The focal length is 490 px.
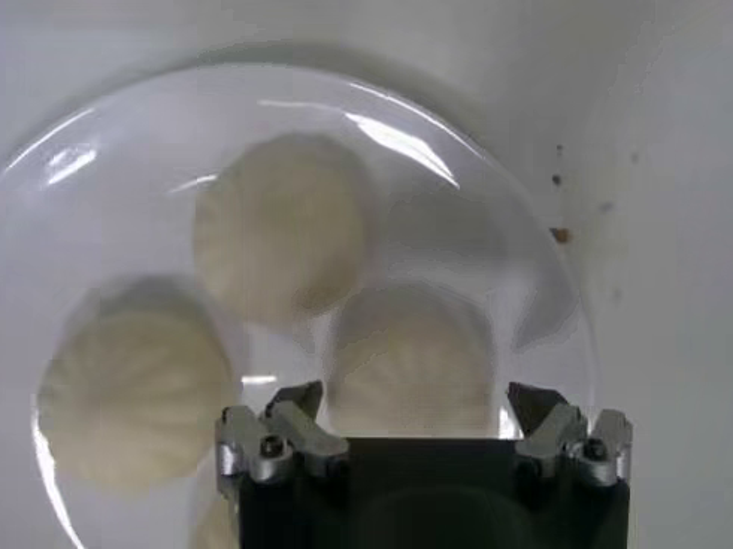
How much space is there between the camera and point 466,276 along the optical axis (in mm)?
245

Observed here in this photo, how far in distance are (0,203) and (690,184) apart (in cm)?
34.2

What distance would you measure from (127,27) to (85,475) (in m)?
0.208

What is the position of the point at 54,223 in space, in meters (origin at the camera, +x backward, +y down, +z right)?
(-0.231, -0.024, -0.143)

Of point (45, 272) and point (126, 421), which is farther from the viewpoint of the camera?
point (45, 272)

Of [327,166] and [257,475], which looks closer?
[257,475]

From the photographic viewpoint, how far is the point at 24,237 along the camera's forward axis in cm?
22.9

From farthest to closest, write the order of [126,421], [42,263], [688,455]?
[688,455], [42,263], [126,421]

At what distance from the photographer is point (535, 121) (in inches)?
9.97

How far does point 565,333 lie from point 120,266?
220 millimetres

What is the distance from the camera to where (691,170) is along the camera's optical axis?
25.7 cm

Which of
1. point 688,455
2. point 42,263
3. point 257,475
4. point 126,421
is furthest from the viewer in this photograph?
point 688,455

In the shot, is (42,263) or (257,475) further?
(42,263)

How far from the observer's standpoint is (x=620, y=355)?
256 millimetres

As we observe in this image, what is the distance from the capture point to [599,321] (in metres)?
0.255

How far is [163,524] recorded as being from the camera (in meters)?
0.242

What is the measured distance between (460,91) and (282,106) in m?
0.092

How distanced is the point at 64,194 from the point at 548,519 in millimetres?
235

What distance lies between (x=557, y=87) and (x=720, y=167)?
0.336 feet

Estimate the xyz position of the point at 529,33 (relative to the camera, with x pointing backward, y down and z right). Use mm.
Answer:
(-253, -127, 86)

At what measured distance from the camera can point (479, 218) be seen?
9.40 inches

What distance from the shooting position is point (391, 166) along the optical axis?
0.780ft

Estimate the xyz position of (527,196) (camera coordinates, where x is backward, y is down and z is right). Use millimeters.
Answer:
(-253, -41, 85)
